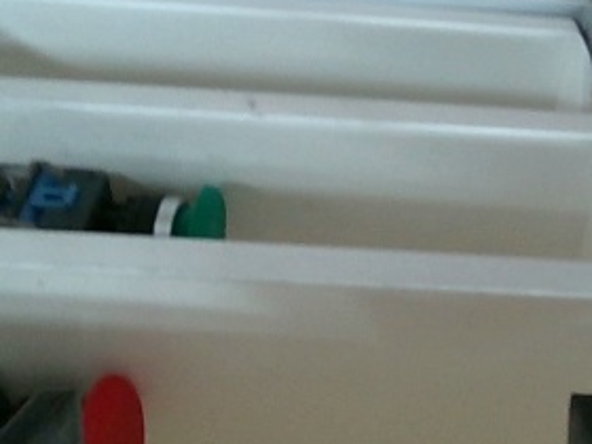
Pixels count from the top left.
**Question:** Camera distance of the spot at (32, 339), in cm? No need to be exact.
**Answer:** Close to 24 centimetres.

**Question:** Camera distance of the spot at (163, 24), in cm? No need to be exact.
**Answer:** Close to 31 centimetres.

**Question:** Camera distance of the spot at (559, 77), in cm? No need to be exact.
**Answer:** Close to 30 centimetres.

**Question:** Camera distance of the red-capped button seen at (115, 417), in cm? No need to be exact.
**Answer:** Close to 24 centimetres.

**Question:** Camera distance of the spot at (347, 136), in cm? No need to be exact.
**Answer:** Close to 26 centimetres.

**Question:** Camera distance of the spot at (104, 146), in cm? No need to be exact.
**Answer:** Close to 28 centimetres.

